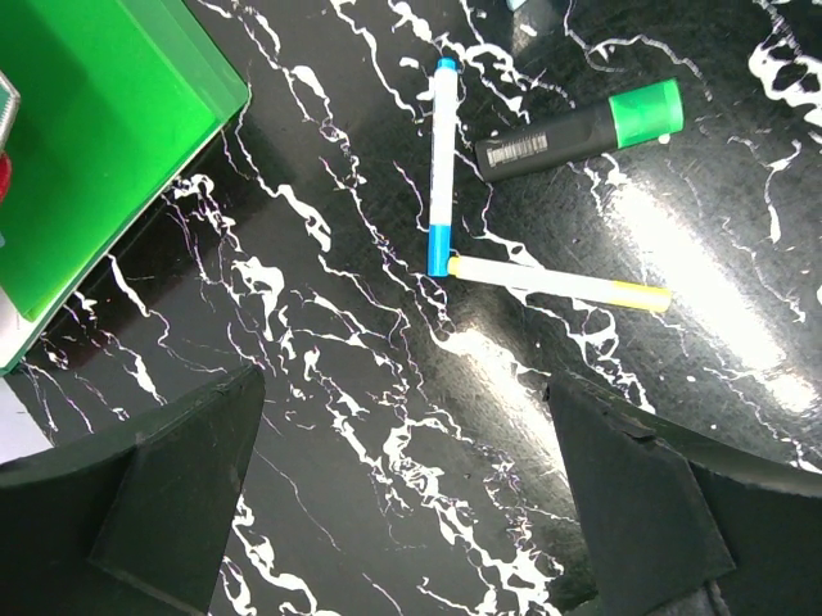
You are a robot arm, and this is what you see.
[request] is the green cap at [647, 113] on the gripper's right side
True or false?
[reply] True
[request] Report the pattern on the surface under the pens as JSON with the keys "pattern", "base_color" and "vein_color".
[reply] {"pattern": "marble-like veins", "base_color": "black", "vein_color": "white"}
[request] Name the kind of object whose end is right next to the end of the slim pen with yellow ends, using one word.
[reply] Marker
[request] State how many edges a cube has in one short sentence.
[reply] A cube has twelve edges.
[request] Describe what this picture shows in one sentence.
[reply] A gripper's two dark fingers reach over a black surface with white veins, where a blue-and-white marker, a yellow-and-white marker and a thick black marker with a green cap lie near a bright green box-like object.
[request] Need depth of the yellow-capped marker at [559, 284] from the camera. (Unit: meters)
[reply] 0.287
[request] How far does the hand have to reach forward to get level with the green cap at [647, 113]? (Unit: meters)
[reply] 0.160
